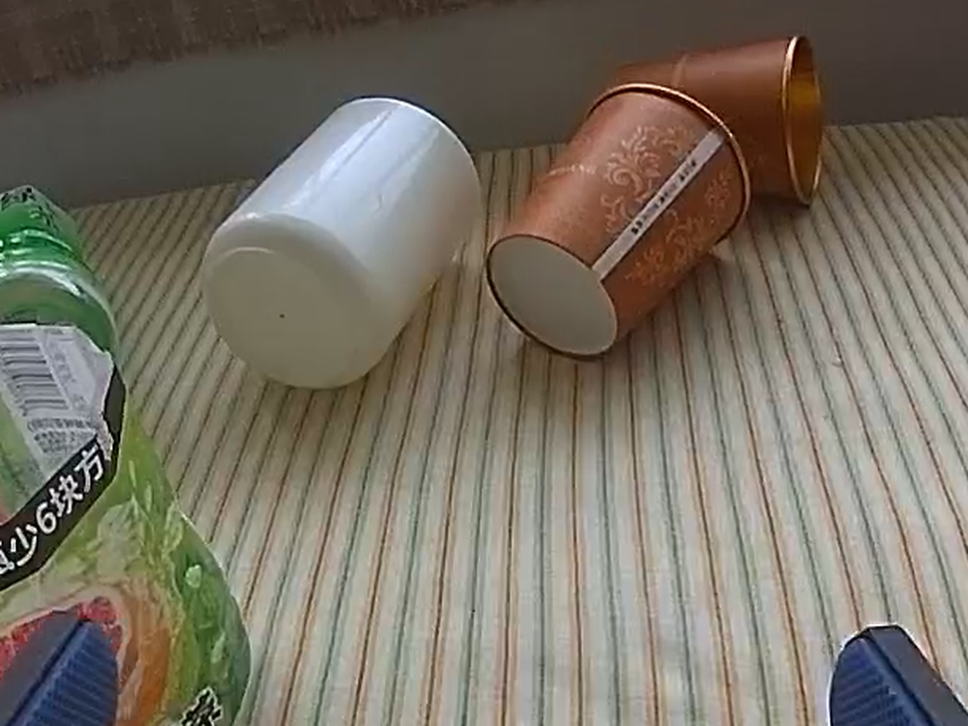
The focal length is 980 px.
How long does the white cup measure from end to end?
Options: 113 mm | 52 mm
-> 113 mm
